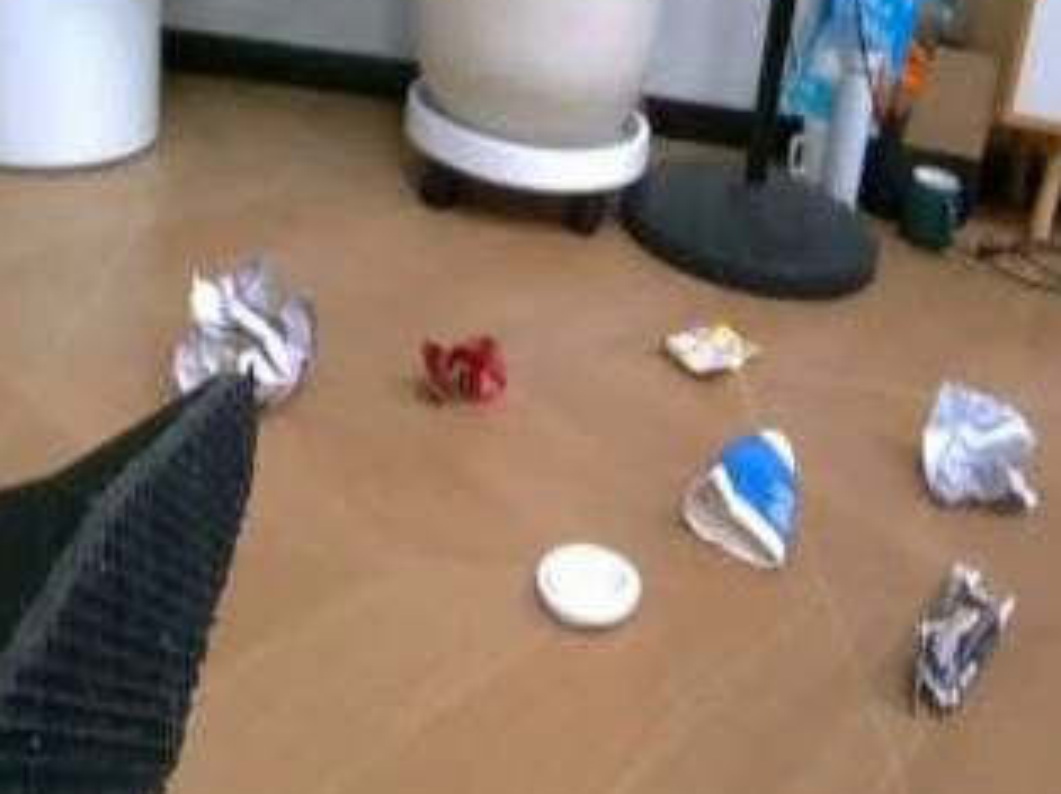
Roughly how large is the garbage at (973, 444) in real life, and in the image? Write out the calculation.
Actual size ≈ 11.9 cm
Opposite edges: (924, 442), (1032, 448)
Apparent size = √((1032 - 924)² + (448 - 442)²) = 108 px
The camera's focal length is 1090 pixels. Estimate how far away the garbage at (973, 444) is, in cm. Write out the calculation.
Distance from the camera = focal length × actual size / apparent size = 1090 × 11.9 / 108 = 120.1 cm
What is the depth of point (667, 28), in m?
2.111
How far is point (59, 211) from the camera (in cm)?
147.0
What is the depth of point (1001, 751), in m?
0.925
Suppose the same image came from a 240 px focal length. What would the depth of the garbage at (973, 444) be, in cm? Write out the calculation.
Distance from the camera = focal length × actual size / apparent size = 240 × 11.9 / 108 = 26.4 cm
